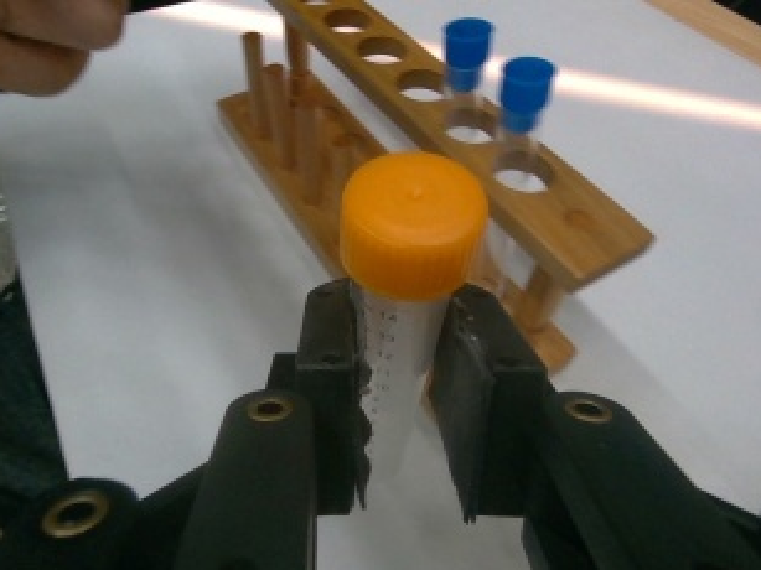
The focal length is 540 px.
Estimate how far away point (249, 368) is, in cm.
23.9
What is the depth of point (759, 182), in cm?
31.5
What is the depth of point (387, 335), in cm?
8.2
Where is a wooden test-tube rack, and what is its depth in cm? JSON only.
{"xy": [303, 137], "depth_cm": 24.5}
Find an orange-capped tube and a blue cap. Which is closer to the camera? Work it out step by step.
Orange-capped tube: pixel (412, 199), depth ≈ 6.2 cm
Blue cap: pixel (529, 70), depth ≈ 16.4 cm
Comparison: 6.2 < 16.4
Closer: orange-capped tube
